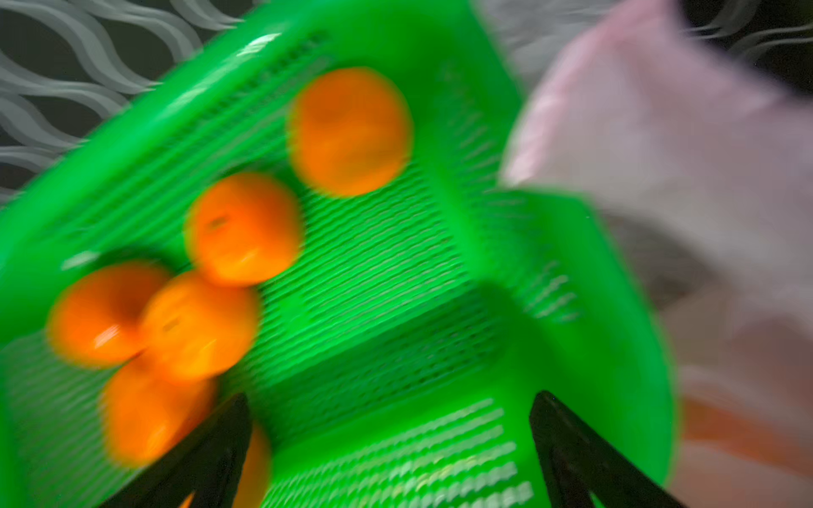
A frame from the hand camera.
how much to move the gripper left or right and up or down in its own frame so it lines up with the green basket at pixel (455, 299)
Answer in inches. Go 1.7 in to the right and 1.4 in down.
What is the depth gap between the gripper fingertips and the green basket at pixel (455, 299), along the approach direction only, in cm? 10.7 cm ahead.
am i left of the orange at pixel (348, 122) no
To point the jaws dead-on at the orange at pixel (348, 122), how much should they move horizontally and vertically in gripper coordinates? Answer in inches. The alignment correction needed for the orange at pixel (348, 122) in the gripper frame is 1.1 in to the left and 3.0 in up.
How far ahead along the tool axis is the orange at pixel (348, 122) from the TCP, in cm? Close to 10.6 cm.
